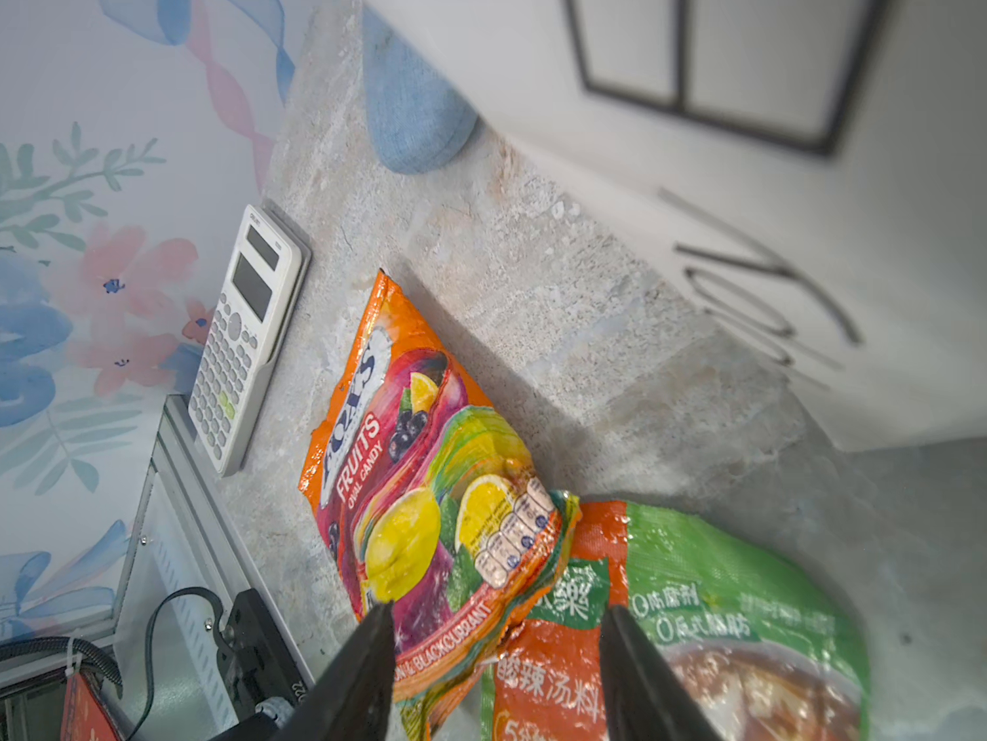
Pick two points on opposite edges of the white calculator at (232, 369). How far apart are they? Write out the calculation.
True size ≈ 16.4 cm
Edges: (206, 449), (279, 227)
Size in pixels = √((279 - 206)² + (449 - 227)²) = 234 px
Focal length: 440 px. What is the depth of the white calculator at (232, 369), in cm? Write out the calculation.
Depth = focal length × true size / size in pixels = 440 × 16.4 / 234 = 30.8 cm
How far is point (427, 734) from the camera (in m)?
0.171
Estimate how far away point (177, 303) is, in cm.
38.9
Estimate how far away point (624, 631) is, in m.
0.087
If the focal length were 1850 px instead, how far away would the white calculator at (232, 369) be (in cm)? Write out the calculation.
Depth = focal length × true size / size in pixels = 1850 × 16.4 / 234 = 129.7 cm
